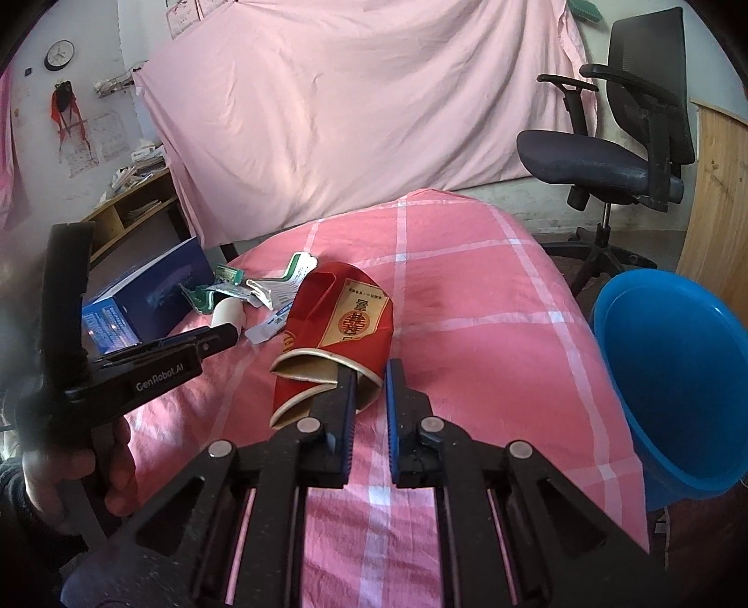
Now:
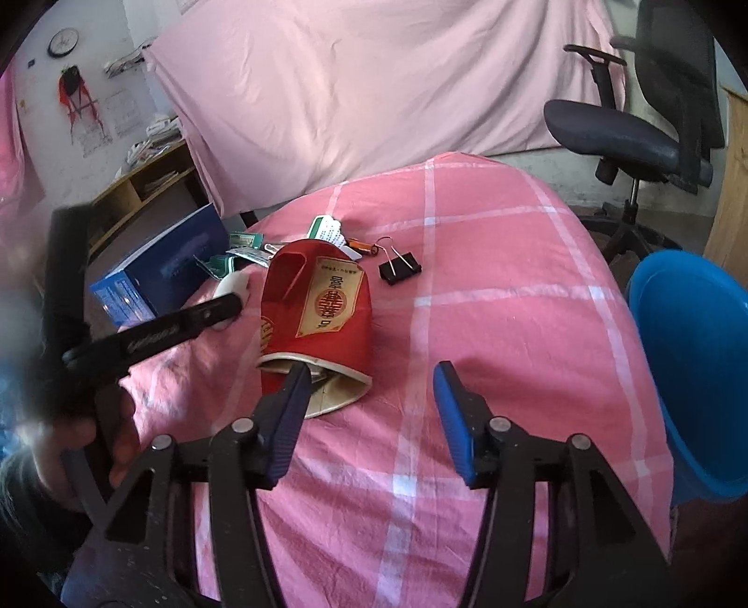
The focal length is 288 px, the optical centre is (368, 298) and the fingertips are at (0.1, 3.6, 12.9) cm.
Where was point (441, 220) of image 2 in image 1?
[411, 256]
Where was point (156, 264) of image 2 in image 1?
[143, 292]
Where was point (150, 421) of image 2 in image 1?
[138, 445]
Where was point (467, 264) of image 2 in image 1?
[434, 296]
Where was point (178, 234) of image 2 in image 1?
[165, 263]
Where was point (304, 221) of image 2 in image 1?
[283, 258]
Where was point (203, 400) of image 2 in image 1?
[191, 423]
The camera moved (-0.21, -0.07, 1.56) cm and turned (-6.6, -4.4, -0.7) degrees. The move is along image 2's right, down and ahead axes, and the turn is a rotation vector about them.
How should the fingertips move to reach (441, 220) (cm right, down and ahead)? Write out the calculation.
In image 1: (411, 256)
Lens distortion: small
Without the rotation = (411, 256) rotated by (6.6, 4.4, 0.7) degrees = (436, 221)
Shift in x = 436 - 441 = -5 px, too small to triangulate
Depth ≈ 22.0 cm
Right of the camera ≈ 5.8 cm
Down from the camera ≈ -6.3 cm
From the fingertips = (right, down, depth) - fingertips = (5.8, -6.3, 22.0) - (0.1, 3.6, 12.9) = (5.7, -9.9, 9.1) cm
Between the fingers? no
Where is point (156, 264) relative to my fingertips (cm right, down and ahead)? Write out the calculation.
In image 1: (143, 292)
Lens distortion: too large to triangulate
Depth ≈ 22.5 cm
Right of the camera ≈ -20.9 cm
Down from the camera ≈ -3.4 cm
From the fingertips = (right, down, depth) - fingertips = (-20.9, -3.4, 22.5) - (0.1, 3.6, 12.9) = (-21.0, -7.0, 9.6) cm
Between the fingers? no
